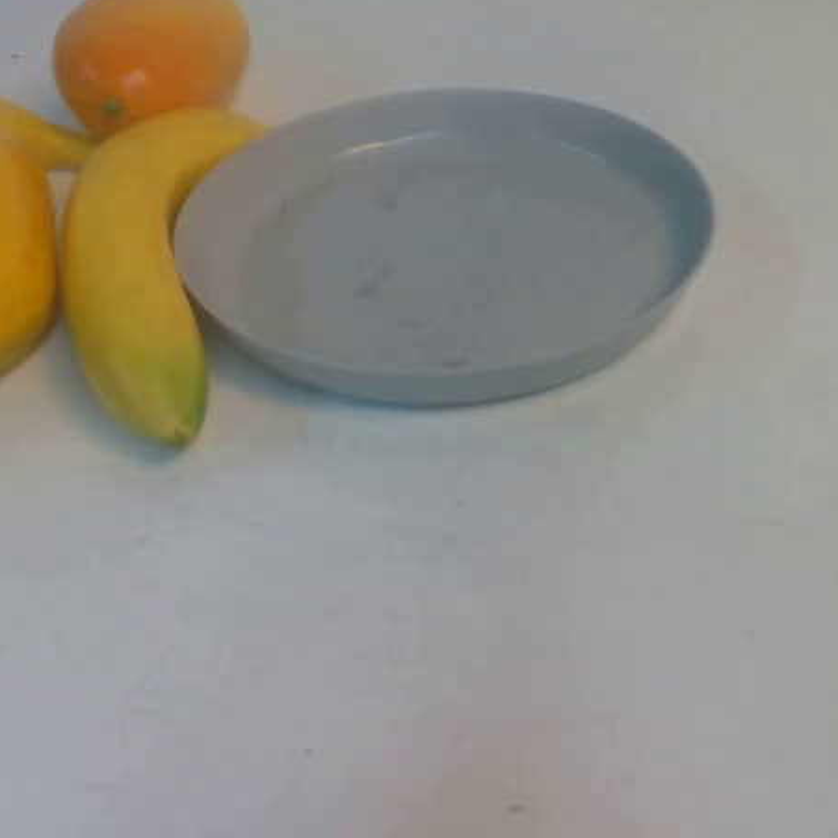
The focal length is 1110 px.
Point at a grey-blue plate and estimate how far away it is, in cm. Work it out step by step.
Position in the image: (446, 246)
Edges: (175, 248), (708, 248)
Span in the image = 708 - 175 = 533 px
Actual span ≈ 16.5 cm
Distance = focal length × actual span / span in the image = 1110 × 16.5 / 533 = 34.4 cm
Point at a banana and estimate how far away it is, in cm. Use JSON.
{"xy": [134, 292], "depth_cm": 31.4}
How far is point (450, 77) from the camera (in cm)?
47.7
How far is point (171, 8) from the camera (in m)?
0.418
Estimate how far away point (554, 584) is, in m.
0.272
